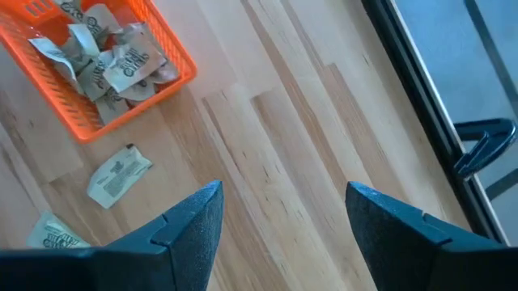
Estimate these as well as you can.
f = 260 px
Question: Compute the offset of the pale sachet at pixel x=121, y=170 from the fingertips (where they meet when closed) in the camera frame, x right, y down, z forward, in inches.
Answer: [-6.0, 0.2, 5.9]

